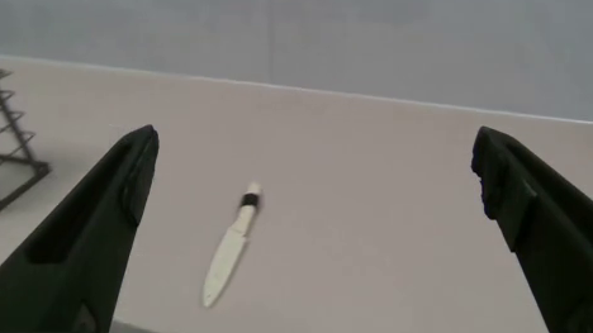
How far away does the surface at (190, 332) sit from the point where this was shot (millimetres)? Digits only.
403

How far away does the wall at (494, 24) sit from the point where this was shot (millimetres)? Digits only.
718

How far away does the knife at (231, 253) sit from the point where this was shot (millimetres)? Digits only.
465

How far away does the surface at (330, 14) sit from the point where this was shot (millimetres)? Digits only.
784

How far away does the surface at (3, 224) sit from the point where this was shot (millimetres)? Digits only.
507

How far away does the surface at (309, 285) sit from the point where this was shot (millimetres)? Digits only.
439

